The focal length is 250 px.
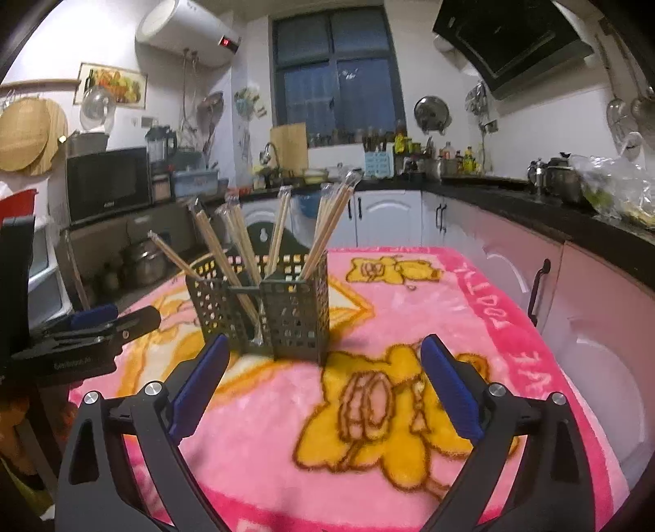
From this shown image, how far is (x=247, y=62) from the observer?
1685 millimetres

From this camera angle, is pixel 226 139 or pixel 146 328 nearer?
pixel 146 328

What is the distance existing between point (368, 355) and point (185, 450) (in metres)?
0.24

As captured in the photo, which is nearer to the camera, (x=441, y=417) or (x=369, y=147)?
(x=441, y=417)

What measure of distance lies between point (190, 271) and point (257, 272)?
0.09 m

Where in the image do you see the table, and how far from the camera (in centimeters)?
[409,388], 23.5 centimeters

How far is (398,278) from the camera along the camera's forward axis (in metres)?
0.50

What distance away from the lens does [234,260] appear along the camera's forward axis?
0.35 metres

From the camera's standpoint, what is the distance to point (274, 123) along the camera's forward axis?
191.4 centimetres

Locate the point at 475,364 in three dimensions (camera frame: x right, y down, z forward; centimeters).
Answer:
(17.8, 11.4, 24.5)

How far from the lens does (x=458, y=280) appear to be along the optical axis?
0.44 meters

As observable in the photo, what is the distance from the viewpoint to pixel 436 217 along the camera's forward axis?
103.6 centimetres

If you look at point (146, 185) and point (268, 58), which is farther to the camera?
point (268, 58)

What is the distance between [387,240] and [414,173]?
1.847 ft

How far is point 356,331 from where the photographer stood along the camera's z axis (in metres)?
0.34

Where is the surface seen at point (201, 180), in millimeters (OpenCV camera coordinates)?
(-772, -554, 1367)

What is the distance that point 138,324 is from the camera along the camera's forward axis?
136 mm

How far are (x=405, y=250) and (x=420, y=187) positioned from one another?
2.895ft
